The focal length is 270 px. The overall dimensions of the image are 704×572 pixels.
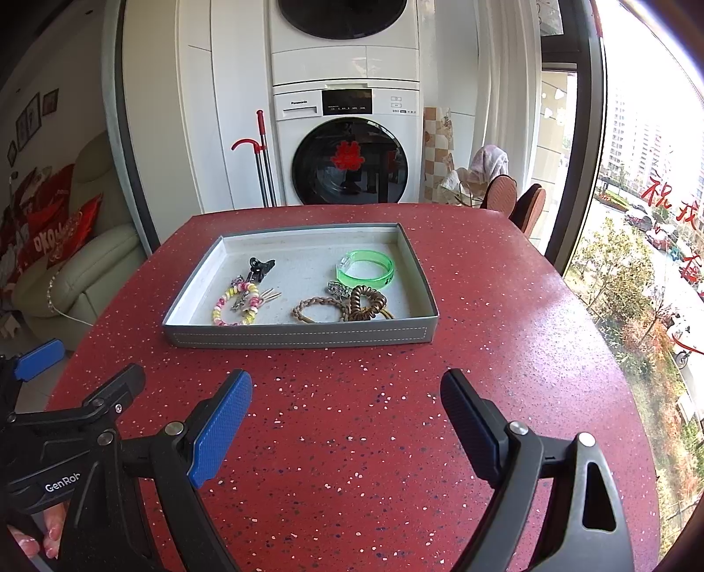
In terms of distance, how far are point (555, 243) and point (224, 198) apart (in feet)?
4.527

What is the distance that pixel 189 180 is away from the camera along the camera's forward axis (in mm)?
781

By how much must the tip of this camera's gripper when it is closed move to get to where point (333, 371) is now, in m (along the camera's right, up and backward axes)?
(-0.011, -0.029, -0.115)

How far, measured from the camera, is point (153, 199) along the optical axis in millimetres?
809

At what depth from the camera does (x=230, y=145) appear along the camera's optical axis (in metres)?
0.976

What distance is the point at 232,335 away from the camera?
25.0 centimetres

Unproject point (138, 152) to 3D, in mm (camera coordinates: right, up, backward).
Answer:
(-768, 552, -671)

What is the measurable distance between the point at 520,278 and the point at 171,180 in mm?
1072

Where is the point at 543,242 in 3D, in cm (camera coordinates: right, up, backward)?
(134.1, 39.2, -143.9)

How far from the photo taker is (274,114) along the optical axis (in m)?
0.883

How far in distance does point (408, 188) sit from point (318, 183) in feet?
1.286

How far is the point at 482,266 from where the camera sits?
1.201 ft

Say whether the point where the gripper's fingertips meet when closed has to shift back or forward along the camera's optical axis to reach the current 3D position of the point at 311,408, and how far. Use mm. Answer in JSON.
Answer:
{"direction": "forward", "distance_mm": 86}

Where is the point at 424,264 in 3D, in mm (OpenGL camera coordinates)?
(114, 51, -373)

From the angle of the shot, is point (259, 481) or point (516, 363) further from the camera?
point (516, 363)

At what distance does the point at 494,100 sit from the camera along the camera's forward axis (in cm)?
71.1

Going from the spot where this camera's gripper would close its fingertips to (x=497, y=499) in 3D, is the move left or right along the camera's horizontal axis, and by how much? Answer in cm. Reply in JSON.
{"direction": "right", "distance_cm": 3.6}

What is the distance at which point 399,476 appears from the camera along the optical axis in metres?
0.166

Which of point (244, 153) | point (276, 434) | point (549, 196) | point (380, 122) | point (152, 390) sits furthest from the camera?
point (549, 196)

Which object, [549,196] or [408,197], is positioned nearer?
[408,197]

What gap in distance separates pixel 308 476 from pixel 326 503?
25mm

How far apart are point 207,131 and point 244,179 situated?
0.313 m

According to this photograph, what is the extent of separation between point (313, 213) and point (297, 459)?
46.0 centimetres

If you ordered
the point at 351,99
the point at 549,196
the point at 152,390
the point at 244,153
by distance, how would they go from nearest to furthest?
the point at 152,390
the point at 351,99
the point at 244,153
the point at 549,196

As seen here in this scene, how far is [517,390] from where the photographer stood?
209mm

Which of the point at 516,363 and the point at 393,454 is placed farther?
the point at 516,363

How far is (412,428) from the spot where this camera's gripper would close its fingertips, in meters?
0.108
